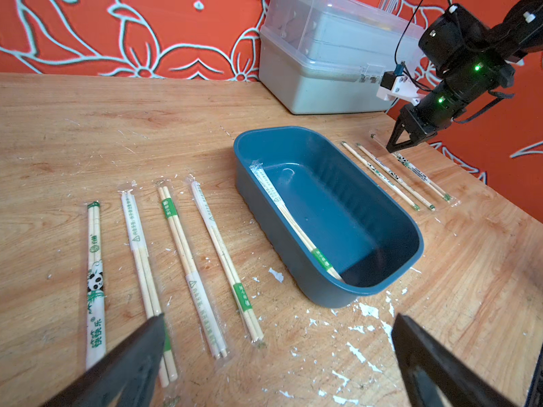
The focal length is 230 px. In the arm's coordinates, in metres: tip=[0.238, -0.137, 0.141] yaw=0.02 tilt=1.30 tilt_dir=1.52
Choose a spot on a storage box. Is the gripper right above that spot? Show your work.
Storage box: at (352, 212)
Going straight down, the gripper lands at: (236, 388)
Gap right in the picture ≈ 0.146 m
Gap up in the picture ≈ 0.198 m
Picture right, in the arm's axes = (cos(yaw), sin(yaw)) = (cos(0.02), sin(0.02)) = (1.000, 0.020)
Picture up, in the arm's axes = (-sin(yaw), cos(yaw)) = (-0.020, 1.000)
Move = gap right × picture right + gap up × picture up = 0.146 × (1.000, 0.020) + 0.198 × (-0.020, 1.000) = (0.142, 0.201) m
Goal = tip + move = (0.238, -0.137) + (0.142, 0.201) = (0.380, 0.064) m
Length of the move = √(0.142² + 0.201²) = 0.246 m
Lined up (within 0.02 m)? 0.246 ≥ 0.02, so no
